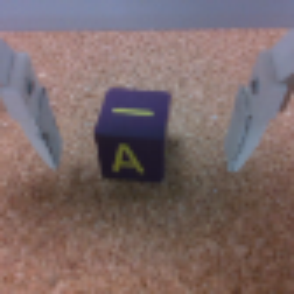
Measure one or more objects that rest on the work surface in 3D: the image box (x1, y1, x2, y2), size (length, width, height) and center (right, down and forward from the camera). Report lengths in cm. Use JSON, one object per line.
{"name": "purple cube", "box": [94, 88, 172, 182], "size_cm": [3.5, 3.4, 3.5], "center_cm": [-0.6, -0.6, 19.5]}

